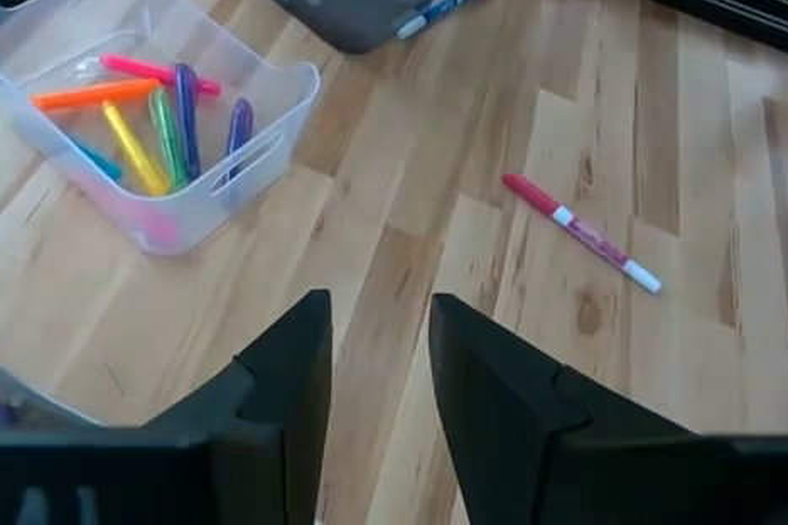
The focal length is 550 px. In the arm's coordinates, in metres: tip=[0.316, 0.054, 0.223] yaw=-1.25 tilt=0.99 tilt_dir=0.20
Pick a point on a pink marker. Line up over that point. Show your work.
Pink marker: pixel (518, 184)
Where the gripper would land: (284, 503)
Gap right in the picture ≈ 0.162 m
Gap up in the picture ≈ 0.220 m
Picture right, in the arm's axes = (cos(yaw), sin(yaw)) = (cos(-1.25), sin(-1.25)) = (0.315, -0.949)
Picture up, in the arm's axes = (-sin(yaw), cos(yaw)) = (0.949, 0.315)
Move = gap right × picture right + gap up × picture up = 0.162 × (0.315, -0.949) + 0.220 × (0.949, 0.315) = (0.260, -0.084) m
Goal = tip + move = (0.316, 0.054) + (0.260, -0.084) = (0.576, -0.030) m
Distance to move = √(0.260² + (-0.084)²) = 0.273 m
Already lined up (within 0.02 m)? 0.273 ≥ 0.02, so no
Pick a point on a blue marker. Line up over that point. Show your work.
Blue marker: pixel (444, 7)
Where the gripper would land: (284, 503)
Gap right in the picture ≈ 0.115 m
Gap up in the picture ≈ 0.402 m
Picture right, in the arm's axes = (cos(yaw), sin(yaw)) = (cos(-1.25), sin(-1.25)) = (0.315, -0.949)
Picture up, in the arm's axes = (-sin(yaw), cos(yaw)) = (0.949, 0.315)
Move = gap right × picture right + gap up × picture up = 0.115 × (0.315, -0.949) + 0.402 × (0.949, 0.315) = (0.418, 0.017) m
Goal = tip + move = (0.316, 0.054) + (0.418, 0.017) = (0.734, 0.071) m
Distance to move = √(0.418² + 0.017²) = 0.418 m
Already lined up (within 0.02 m)? 0.418 ≥ 0.02, so no
